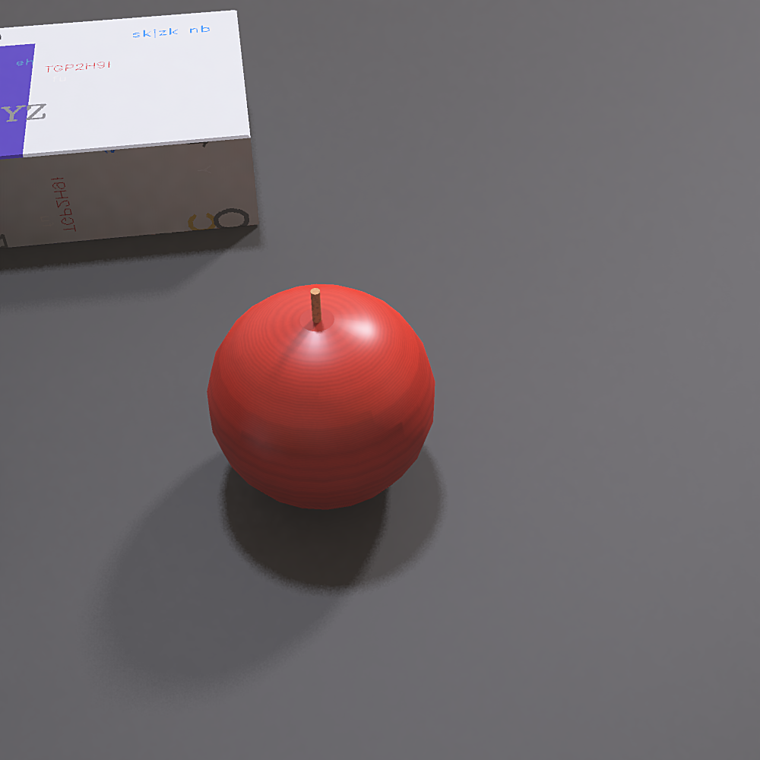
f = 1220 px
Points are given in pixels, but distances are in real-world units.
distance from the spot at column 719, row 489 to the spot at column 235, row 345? 148 mm
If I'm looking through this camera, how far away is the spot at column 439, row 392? 389 mm
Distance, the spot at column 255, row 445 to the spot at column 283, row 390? 18 mm
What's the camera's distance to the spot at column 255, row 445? 323 mm
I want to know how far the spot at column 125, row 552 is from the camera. 346 mm
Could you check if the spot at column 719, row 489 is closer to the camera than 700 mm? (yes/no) Yes
